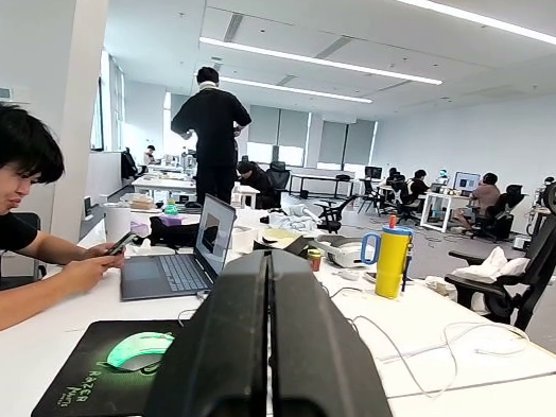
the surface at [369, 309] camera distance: 86.3 cm.
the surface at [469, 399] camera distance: 53.7 cm.
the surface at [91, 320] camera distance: 66.2 cm.
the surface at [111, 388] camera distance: 47.4 cm.
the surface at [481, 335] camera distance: 76.9 cm.
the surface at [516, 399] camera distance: 54.6 cm.
